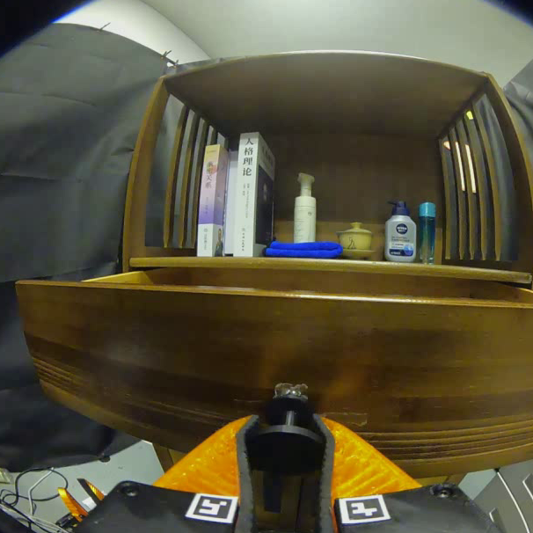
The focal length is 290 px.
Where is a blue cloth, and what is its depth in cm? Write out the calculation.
Location: (281, 250)
Edge pixels: (265, 249), (341, 249)
Span in pixels = 341 - 265 = 76 px
Real span ≈ 13.5 cm
Distance from the camera = focal length × real span / span in pixels = 290 × 13.5 / 76 = 51.5 cm
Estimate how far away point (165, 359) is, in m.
0.161
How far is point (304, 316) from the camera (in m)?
0.141
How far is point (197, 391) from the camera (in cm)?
16.3
